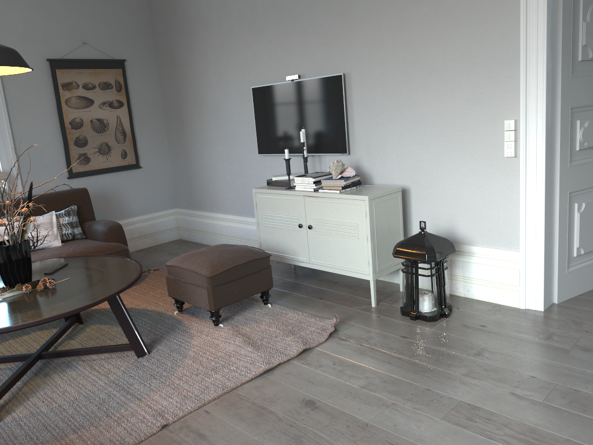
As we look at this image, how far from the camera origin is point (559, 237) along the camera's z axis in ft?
10.3

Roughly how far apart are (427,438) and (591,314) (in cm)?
160

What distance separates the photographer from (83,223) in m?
4.56

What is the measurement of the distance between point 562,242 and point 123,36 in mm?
4547

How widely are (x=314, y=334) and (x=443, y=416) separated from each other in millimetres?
1030

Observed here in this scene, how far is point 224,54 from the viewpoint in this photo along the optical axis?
15.7ft

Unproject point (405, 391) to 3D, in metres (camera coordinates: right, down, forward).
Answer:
(0.51, 0.81, 2.40)

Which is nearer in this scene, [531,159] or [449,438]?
[449,438]

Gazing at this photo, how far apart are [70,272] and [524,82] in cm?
291

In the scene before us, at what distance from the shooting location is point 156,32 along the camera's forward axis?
18.1 feet

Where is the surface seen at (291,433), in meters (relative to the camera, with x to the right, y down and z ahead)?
(-0.02, 0.90, 2.16)

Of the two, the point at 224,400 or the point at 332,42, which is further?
the point at 332,42

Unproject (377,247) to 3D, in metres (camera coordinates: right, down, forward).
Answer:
(0.53, 0.18, 3.40)

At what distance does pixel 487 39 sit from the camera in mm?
3062

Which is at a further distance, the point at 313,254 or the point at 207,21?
the point at 207,21

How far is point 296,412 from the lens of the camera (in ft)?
7.58

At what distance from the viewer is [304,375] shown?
2628 millimetres

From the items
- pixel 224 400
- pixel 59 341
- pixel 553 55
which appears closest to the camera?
pixel 224 400

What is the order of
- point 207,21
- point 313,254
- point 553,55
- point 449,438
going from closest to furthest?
point 449,438, point 553,55, point 313,254, point 207,21

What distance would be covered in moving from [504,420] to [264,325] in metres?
1.56

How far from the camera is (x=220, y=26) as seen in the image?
475 cm

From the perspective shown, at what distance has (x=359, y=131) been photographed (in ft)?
12.7

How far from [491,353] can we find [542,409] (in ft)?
1.73
